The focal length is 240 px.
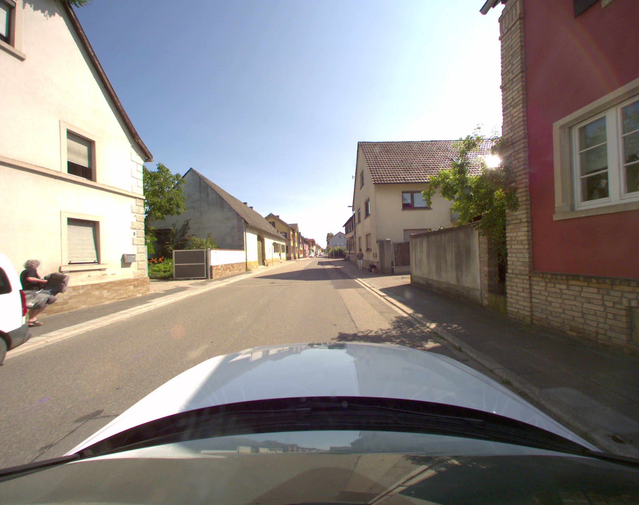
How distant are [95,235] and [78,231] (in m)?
0.51

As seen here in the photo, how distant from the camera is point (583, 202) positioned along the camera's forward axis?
3.72 meters

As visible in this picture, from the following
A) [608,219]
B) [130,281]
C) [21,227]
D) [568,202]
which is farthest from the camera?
[130,281]

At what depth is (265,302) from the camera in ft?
25.0

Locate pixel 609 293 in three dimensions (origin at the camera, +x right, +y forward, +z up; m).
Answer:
(3.80, 3.18, -0.56)

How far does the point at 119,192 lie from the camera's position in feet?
28.7

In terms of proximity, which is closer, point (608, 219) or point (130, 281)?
point (608, 219)

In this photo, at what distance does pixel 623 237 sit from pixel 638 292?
27.3 inches

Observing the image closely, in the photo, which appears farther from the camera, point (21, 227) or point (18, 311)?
point (21, 227)

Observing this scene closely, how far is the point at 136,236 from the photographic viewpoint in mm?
9471

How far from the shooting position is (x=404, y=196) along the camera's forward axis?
16566mm

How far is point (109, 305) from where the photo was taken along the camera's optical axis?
7.77m

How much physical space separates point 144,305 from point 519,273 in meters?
10.1

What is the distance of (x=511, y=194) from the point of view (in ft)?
15.4

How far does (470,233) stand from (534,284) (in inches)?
84.8

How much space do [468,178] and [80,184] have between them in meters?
10.9

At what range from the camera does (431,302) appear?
6582 mm

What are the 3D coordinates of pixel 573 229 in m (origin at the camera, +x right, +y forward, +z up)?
(3.83, 3.68, 0.33)

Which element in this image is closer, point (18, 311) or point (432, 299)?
point (18, 311)

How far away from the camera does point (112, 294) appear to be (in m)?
8.32

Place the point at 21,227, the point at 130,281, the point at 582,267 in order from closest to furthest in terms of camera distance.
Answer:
the point at 582,267, the point at 21,227, the point at 130,281

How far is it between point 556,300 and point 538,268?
63 cm

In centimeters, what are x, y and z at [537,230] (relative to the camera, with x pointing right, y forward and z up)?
(381, 426, 36)
